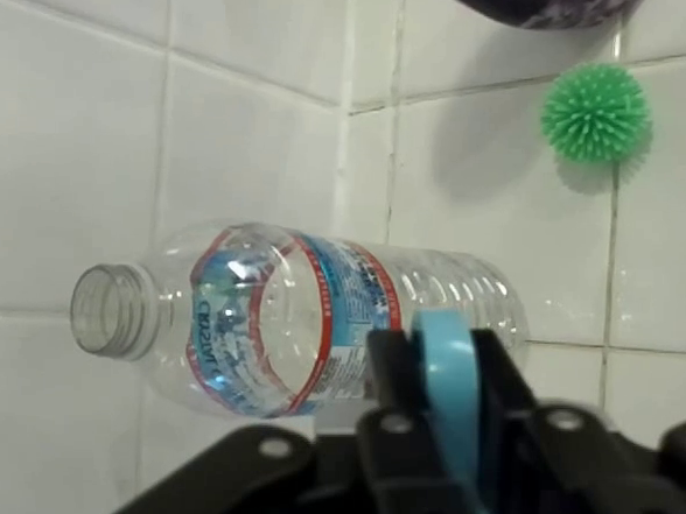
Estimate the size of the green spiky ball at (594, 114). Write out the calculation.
Physical size ~ 3.7 cm
Edges: (589, 64), (599, 162)
Apparent size = sqrt((599 - 589)**2 + (162 - 64)**2) = 99 px
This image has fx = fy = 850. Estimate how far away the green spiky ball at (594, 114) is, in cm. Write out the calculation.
Distance = focal length * physical size / apparent size = 850 * 3.7 / 99 = 31.8 cm
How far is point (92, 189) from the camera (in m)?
0.34
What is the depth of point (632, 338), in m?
0.33
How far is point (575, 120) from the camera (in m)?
0.32
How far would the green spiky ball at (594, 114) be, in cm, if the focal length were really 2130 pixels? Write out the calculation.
Distance = focal length * physical size / apparent size = 2130 * 3.7 / 99 = 79.6 cm
